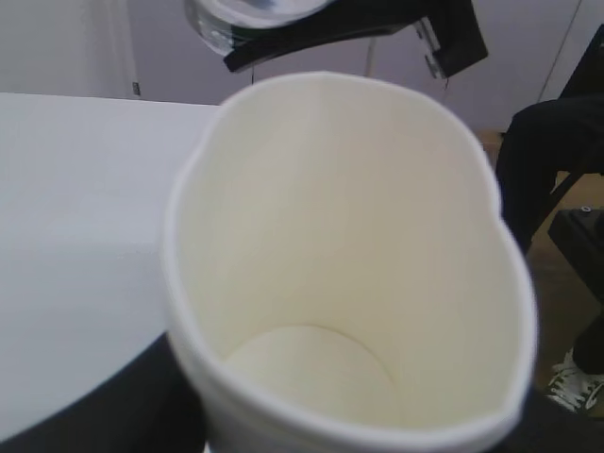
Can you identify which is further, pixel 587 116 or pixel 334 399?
pixel 587 116

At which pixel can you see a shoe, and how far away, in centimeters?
[571, 382], 108.0 centimeters

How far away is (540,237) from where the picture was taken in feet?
5.446

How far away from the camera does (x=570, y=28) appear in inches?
61.72

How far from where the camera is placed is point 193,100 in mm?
1581

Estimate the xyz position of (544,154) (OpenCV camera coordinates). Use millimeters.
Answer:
(602, -142, 1165)

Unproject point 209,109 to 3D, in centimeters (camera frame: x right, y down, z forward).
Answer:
(-10.6, -11.7, 53.7)

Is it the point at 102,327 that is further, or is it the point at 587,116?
the point at 587,116

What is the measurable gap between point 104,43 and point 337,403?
1.336 m

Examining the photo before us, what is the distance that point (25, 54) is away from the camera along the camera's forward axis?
0.930 m

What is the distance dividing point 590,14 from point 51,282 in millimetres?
1786

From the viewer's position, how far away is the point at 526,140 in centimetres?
116.6

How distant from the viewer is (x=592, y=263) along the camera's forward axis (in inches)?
13.31

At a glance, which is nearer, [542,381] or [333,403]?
[333,403]

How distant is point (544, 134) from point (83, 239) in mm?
1116

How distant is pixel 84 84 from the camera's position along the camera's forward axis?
3.840 ft

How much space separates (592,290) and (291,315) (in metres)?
0.280

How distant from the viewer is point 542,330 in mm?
1316

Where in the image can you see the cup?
(350,237)
